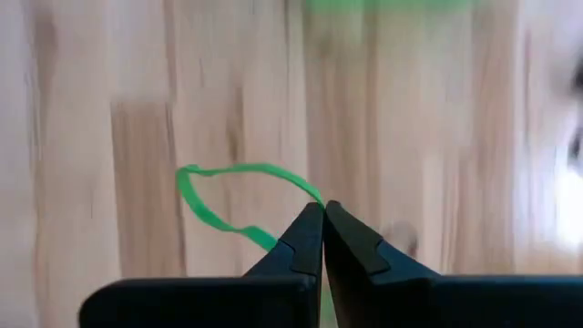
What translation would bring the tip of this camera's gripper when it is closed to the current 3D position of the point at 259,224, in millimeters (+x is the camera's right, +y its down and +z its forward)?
(-38, 24, 101)

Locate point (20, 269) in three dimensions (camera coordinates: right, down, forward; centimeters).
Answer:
(-18.2, 6.9, 19.2)

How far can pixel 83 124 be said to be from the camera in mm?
194

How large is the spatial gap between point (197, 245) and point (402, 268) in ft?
0.575

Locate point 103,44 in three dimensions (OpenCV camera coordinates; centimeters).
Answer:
(-12.9, -8.0, 19.4)

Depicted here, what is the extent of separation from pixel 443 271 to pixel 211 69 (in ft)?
0.751

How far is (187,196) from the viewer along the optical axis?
8.02 inches

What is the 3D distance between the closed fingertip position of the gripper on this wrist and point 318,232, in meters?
0.032

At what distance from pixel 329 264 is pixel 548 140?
24.8 cm

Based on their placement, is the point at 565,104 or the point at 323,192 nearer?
the point at 323,192

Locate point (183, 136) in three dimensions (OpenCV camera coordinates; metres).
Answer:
(-0.078, -0.019, 0.202)

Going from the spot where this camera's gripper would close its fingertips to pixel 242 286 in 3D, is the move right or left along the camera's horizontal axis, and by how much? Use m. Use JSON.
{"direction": "left", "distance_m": 0.017}

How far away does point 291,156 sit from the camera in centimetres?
21.2

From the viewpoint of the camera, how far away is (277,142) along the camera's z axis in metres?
0.210

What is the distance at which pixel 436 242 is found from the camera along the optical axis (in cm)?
22.7

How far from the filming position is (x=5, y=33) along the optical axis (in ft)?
0.614

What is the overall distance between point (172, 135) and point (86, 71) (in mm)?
69

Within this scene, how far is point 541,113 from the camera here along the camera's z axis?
0.770 ft

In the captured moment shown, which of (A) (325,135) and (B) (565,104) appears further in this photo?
(B) (565,104)

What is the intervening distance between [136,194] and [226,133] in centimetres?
7.3

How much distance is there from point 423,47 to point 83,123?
246 mm

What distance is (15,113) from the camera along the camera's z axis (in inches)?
7.44

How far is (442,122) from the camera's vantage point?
0.225 m

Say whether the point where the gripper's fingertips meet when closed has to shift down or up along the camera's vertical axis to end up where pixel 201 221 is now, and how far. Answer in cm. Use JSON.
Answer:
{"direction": "down", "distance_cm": 2.2}

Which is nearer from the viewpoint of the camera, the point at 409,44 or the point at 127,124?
the point at 127,124
